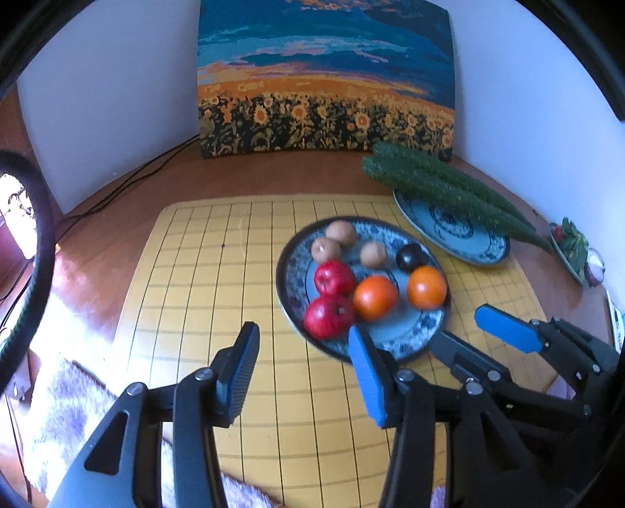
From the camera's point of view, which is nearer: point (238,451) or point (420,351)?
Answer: point (238,451)
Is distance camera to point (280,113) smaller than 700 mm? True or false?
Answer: True
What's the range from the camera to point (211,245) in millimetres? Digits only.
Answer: 221
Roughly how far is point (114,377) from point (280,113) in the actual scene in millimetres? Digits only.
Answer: 405
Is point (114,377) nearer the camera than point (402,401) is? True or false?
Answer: False
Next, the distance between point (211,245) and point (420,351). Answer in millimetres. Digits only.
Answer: 204
